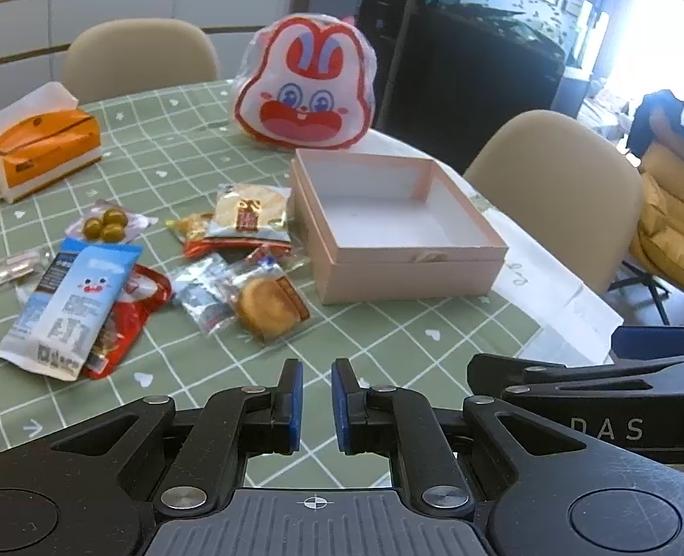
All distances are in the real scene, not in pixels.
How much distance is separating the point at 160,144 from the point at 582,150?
807 mm

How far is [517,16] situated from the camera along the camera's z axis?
6.379 ft

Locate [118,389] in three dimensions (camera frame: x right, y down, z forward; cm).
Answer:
(-17.3, 8.9, 30.8)

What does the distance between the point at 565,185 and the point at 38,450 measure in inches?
37.58

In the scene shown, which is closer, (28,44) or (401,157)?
(401,157)

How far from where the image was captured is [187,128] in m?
0.66

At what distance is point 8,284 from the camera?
34.8 cm

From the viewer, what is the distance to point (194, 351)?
1.160ft

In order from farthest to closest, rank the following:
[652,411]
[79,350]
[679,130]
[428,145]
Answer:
[428,145] > [679,130] > [79,350] > [652,411]

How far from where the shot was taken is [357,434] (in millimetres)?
100

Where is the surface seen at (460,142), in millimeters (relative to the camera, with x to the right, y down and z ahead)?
(679, -757, 2367)

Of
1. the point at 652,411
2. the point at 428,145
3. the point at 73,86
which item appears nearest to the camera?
the point at 652,411

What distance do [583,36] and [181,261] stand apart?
7.428ft

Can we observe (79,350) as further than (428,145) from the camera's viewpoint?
No

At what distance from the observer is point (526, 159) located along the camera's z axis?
886mm

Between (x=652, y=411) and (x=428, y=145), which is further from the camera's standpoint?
(x=428, y=145)

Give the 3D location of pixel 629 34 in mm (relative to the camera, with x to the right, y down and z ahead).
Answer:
(2957, -2392, 3275)

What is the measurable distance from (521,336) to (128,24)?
3.347ft

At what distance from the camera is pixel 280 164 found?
2.039 feet

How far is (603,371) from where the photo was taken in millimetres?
124

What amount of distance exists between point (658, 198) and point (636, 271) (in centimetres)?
53.8

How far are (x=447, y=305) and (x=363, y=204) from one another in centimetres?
19.0

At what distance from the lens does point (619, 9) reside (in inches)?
125.81
